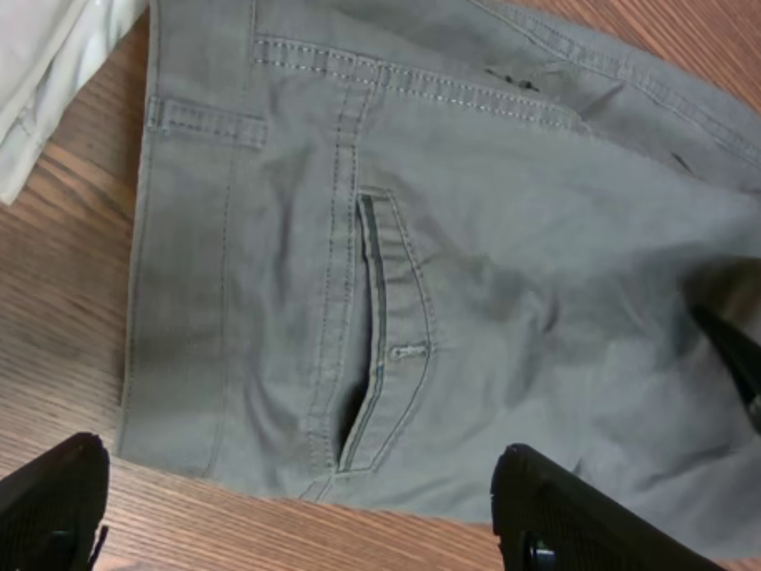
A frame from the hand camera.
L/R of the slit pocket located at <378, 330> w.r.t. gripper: Right.
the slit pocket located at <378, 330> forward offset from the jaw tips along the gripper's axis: 12 cm.
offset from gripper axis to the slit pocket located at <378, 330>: 3 cm to the right and 5 cm down.
